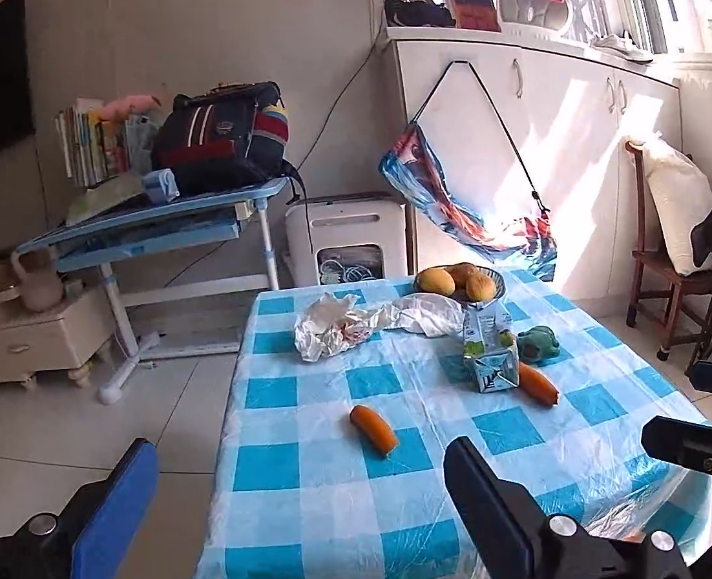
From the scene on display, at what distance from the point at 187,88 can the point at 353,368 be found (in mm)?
1229

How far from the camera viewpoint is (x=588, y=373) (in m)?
0.394

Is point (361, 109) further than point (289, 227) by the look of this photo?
Yes

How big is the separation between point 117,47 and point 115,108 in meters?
0.283

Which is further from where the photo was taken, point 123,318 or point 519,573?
point 123,318

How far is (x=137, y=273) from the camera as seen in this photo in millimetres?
1384

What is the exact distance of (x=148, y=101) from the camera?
3.742 ft

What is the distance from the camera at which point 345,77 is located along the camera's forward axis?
1.223 metres

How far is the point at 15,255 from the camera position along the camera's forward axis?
0.969 meters

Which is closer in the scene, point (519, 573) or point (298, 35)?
point (519, 573)

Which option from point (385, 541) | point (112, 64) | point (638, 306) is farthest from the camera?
point (638, 306)

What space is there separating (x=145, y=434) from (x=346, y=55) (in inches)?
53.29

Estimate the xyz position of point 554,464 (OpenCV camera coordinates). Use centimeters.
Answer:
(17.2, 13.9, 28.1)

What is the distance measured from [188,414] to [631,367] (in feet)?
3.529

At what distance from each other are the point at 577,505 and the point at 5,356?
67.30 inches

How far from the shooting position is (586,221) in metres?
1.222

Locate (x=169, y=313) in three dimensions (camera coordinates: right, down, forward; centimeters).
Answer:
(-75.3, 8.5, 149.1)

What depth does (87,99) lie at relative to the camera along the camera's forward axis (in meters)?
1.035

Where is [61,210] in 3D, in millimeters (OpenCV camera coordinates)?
(-1167, -363, 1272)

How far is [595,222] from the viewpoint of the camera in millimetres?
1227

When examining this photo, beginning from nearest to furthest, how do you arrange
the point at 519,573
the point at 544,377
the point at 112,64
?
the point at 519,573 < the point at 544,377 < the point at 112,64

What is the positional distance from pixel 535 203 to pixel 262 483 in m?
1.187

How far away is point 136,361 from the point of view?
1.270 meters
